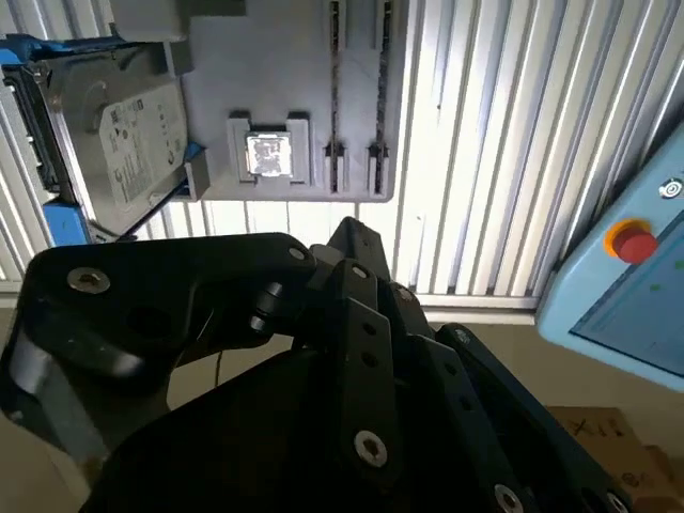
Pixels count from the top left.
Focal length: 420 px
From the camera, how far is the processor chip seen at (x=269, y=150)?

About 33.9 centimetres.

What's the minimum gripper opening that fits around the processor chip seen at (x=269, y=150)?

About 3.6 centimetres.

